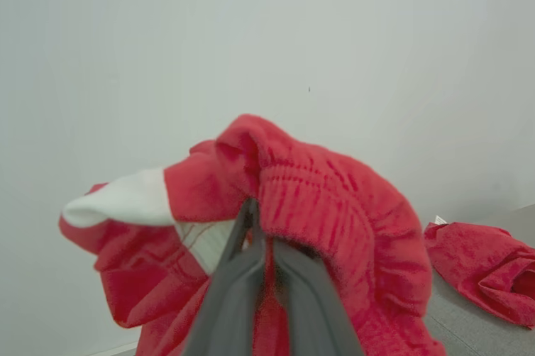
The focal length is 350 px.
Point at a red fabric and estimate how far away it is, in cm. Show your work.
Pixel: (507, 278)
Edges: (479, 305), (513, 237)
Apparent span = √((513 − 479)² + (305 − 237)²) = 76 px
Actual span ≈ 11.1 cm
Distance from the camera = focal length × actual span / apparent span = 350 × 11.1 / 76 = 51.1 cm
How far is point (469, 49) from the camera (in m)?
0.866
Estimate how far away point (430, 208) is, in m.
1.057
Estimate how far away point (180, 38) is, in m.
0.533
